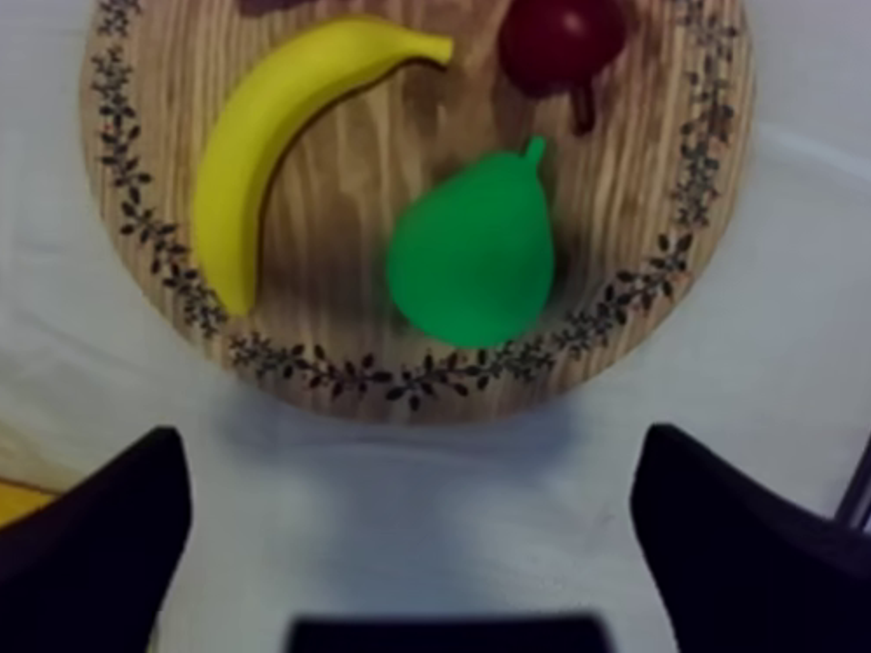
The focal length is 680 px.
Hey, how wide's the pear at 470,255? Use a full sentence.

A grasp on the pear at 470,255 requires a jaw opening of about 0.070m.

